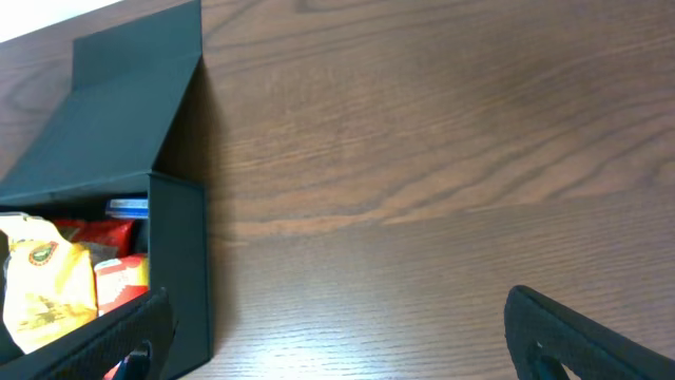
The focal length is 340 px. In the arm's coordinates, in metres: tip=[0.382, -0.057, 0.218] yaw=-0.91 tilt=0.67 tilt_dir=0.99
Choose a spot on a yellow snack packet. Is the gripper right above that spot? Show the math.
Yellow snack packet: at (50, 290)
Where the gripper would land: (398, 275)
Gap right in the picture ≈ -0.316 m
Gap up in the picture ≈ -0.018 m
Picture right, in the arm's axes = (cos(yaw), sin(yaw)) = (cos(-0.91), sin(-0.91)) = (0.614, -0.790)
Picture up, in the arm's axes = (-sin(yaw), cos(yaw)) = (0.790, 0.614)
Move = gap right × picture right + gap up × picture up = -0.316 × (0.614, -0.790) + (-0.018) × (0.790, 0.614) = (-0.208, 0.239) m
Target = tip + move = (0.382, -0.057) + (-0.208, 0.239) = (0.174, 0.182) m
Distance to move = √((-0.208)² + 0.239²) = 0.317 m
Lined up (within 0.02 m)? 0.317 ≥ 0.02, so no
